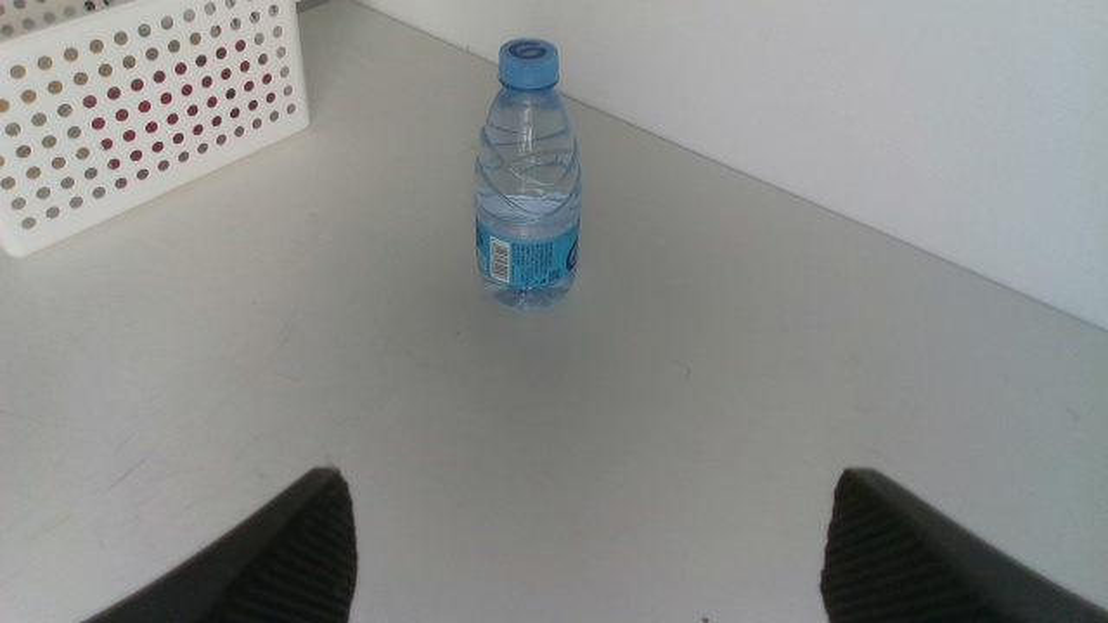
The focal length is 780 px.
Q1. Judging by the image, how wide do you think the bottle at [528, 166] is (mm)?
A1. 63 millimetres.

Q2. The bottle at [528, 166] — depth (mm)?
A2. 449 millimetres.

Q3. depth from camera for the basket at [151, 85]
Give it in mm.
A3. 526 millimetres.

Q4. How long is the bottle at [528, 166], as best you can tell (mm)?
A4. 167 millimetres.

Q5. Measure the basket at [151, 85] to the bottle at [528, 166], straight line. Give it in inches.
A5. 10.8 inches.

